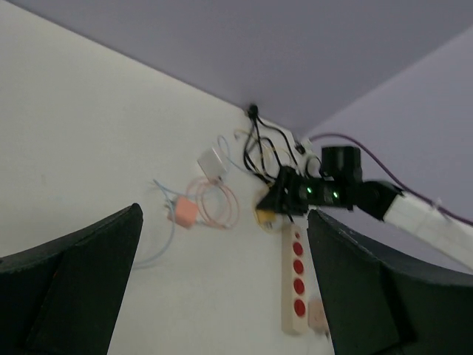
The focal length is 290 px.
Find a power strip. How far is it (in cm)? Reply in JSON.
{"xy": [294, 310], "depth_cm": 58.5}
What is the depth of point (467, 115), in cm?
71.9
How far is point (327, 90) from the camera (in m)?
0.86
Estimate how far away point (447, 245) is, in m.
0.43
